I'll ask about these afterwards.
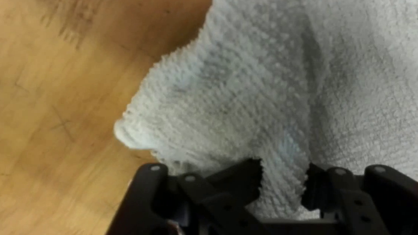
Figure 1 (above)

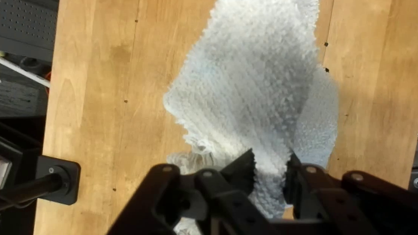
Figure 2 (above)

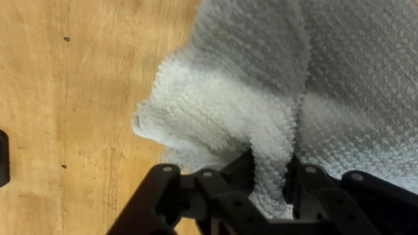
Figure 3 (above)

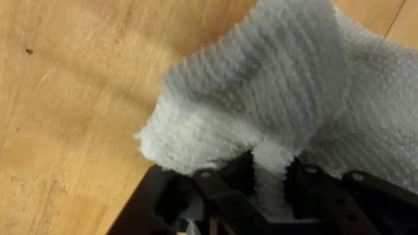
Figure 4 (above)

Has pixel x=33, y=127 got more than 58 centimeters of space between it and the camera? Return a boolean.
False
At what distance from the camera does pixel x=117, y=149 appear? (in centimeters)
28.4 centimeters.
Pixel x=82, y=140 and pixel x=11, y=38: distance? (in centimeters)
11.4 centimeters.
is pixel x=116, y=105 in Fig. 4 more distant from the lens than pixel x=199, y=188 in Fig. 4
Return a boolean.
True
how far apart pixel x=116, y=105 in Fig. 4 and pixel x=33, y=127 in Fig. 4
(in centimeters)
8.5 centimeters.
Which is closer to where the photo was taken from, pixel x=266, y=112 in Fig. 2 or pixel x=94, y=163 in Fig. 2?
Pixel x=266, y=112 in Fig. 2.
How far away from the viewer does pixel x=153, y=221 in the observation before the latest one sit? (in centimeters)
9.3 centimeters.
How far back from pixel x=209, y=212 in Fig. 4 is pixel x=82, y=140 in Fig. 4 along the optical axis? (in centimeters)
17.3 centimeters.
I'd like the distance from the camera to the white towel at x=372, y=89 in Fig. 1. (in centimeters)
14.8 centimeters.
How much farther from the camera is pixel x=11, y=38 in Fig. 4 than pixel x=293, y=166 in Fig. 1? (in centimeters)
12.3 centimeters.
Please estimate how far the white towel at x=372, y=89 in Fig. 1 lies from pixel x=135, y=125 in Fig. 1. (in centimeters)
12.8 centimeters.
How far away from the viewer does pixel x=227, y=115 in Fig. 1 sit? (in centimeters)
14.2 centimeters.
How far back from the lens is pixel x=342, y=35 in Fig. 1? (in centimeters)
13.9 centimeters.
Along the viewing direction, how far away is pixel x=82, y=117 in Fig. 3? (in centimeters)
32.4 centimeters.
